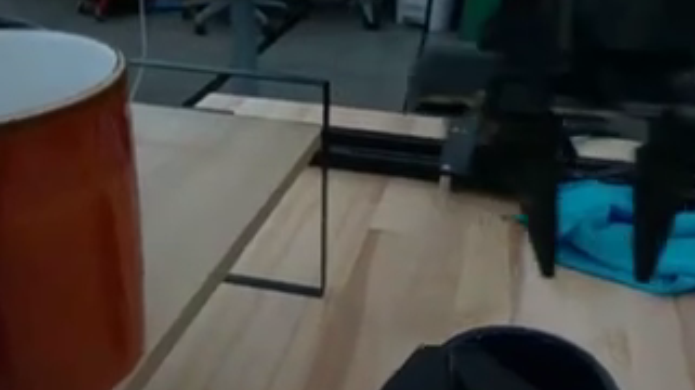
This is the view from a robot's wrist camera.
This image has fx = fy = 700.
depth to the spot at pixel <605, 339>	0.540m
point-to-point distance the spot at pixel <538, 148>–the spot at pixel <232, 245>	0.165m
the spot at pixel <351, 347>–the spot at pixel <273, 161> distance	0.158m
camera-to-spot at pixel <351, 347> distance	0.527m
